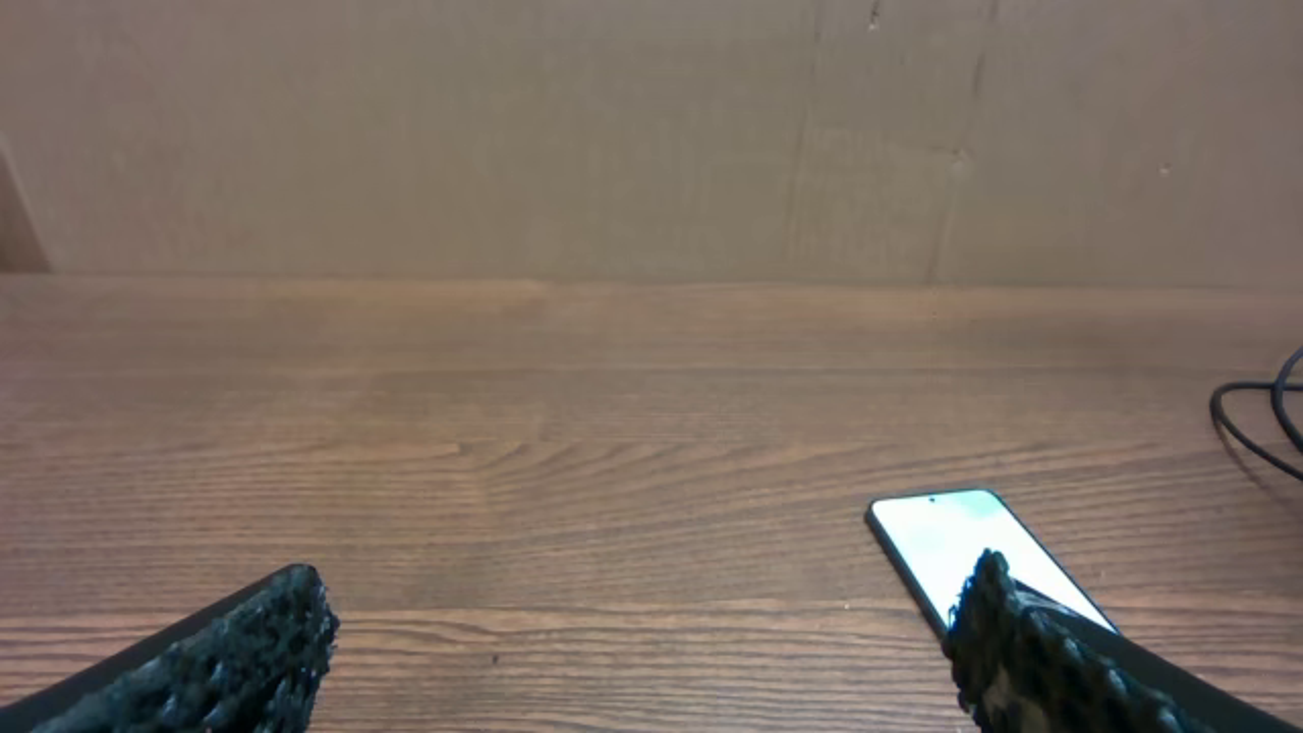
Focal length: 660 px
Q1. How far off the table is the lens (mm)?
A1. 247

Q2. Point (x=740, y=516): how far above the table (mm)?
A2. 0

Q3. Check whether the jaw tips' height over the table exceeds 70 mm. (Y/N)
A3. Y.

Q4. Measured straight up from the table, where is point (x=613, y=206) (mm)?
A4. 70

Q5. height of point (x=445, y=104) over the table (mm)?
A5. 154

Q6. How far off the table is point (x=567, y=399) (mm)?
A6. 0

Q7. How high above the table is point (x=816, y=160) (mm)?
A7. 114

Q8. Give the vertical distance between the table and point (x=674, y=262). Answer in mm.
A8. 17

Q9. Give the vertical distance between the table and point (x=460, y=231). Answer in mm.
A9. 44

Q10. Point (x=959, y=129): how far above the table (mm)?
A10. 143

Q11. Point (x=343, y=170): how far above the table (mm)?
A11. 98

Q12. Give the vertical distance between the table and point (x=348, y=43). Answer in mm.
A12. 199

